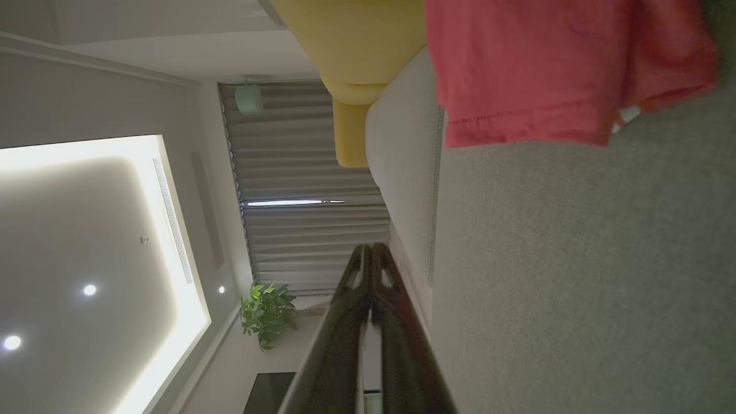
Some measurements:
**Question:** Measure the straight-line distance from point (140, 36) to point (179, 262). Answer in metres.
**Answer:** 2.362 metres

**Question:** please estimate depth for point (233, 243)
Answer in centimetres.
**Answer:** 395.5 centimetres

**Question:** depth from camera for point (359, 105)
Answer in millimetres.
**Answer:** 2592 millimetres

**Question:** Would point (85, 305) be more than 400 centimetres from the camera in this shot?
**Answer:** No

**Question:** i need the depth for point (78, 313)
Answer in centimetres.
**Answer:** 202.3 centimetres

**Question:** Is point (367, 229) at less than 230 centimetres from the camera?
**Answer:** No

